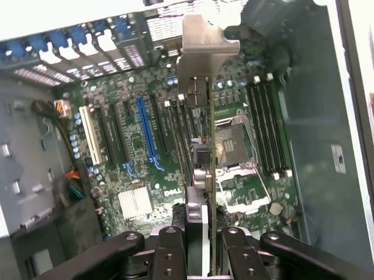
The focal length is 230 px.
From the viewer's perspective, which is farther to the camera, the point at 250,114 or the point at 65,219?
the point at 250,114

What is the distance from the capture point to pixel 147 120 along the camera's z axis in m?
0.345

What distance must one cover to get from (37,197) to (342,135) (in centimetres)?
32.7

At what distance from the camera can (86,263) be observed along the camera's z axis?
3.15 inches

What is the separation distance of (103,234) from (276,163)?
288mm

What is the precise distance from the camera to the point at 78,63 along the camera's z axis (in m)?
0.272

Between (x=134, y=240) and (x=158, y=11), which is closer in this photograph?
(x=134, y=240)

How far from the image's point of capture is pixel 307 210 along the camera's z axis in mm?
342

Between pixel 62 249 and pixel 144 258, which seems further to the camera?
pixel 62 249

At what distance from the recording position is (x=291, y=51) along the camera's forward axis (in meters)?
0.287

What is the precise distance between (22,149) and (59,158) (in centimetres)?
6.9

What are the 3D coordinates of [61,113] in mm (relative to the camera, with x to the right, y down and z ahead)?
(-173, -41, 317)

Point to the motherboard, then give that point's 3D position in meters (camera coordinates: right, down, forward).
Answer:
[131, 158], at (-0.083, 0.024, 0.348)

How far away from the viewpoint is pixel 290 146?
1.149 ft

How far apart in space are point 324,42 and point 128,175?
0.294 m

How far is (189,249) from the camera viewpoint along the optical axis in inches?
4.57

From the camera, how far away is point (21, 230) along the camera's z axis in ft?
0.708

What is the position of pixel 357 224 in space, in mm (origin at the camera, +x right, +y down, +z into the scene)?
(172, 83, 229)
